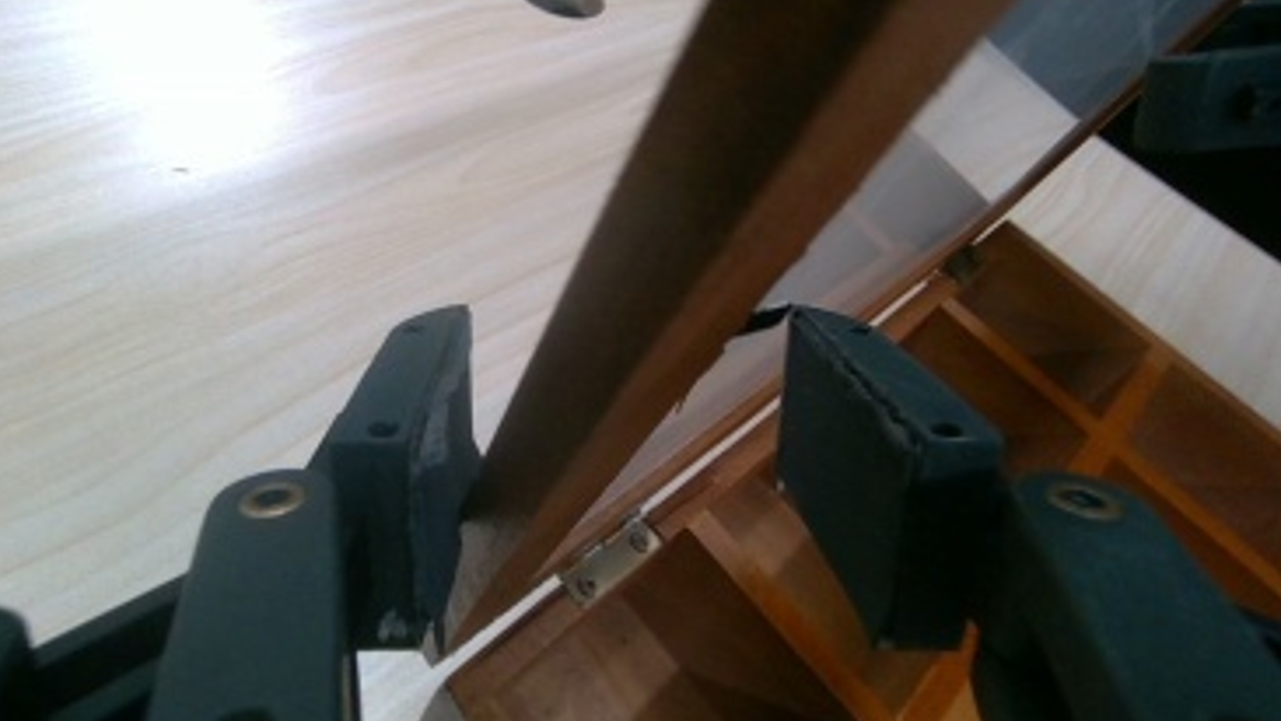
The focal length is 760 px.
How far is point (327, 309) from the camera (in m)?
0.244
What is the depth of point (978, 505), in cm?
7.0
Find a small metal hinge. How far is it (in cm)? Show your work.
Location: (621, 554)
Endpoints: (569, 594), (651, 529)
Size in the image = √((651 − 569)² + (594 − 529)²) = 105 px
True size ≈ 2.3 cm
Depth = focal length × true size / size in the image = 760 × 2.3 / 105 = 16.6 cm
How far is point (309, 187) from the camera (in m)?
0.274
